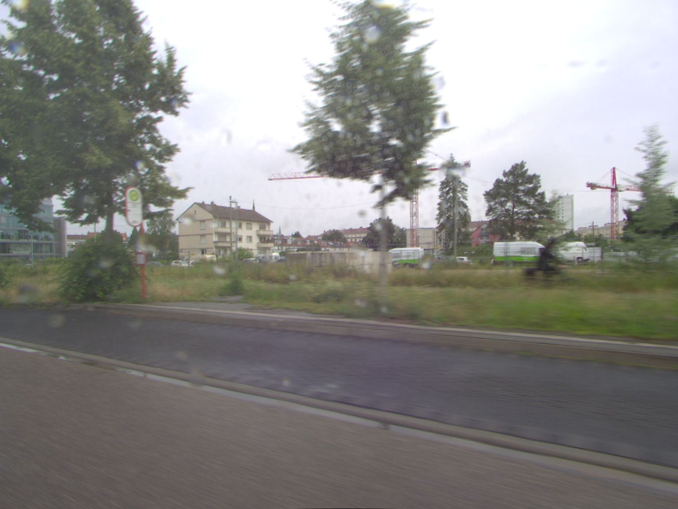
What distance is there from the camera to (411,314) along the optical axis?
881 centimetres

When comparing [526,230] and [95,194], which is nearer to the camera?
[95,194]

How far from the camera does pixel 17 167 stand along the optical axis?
19.7m

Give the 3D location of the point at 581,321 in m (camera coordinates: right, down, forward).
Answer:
(4.52, 1.21, 7.70)

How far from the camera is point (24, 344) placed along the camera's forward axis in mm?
7930

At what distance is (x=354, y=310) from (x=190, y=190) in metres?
7.93

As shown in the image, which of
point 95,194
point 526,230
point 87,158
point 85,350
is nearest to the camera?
point 85,350

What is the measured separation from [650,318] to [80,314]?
1322cm

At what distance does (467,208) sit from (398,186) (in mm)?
72120

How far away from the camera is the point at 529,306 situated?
8.48 meters

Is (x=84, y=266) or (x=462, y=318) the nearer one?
(x=462, y=318)

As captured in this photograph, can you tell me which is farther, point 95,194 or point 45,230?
point 45,230

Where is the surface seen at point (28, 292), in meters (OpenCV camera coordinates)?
(-11.13, 1.29, 15.01)

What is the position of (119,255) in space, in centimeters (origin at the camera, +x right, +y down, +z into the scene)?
(-739, 6, 1408)

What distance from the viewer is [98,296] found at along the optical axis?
1360 cm

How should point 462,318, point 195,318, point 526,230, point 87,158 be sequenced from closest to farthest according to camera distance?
point 462,318 < point 195,318 < point 87,158 < point 526,230

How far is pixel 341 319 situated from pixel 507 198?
7050cm

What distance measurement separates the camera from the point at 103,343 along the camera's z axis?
25.6 feet

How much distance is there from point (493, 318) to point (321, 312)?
395 cm

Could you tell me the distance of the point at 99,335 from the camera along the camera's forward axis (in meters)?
8.52

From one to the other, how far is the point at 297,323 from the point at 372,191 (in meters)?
3.30

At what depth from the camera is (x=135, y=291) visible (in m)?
13.3

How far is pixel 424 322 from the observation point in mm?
8146
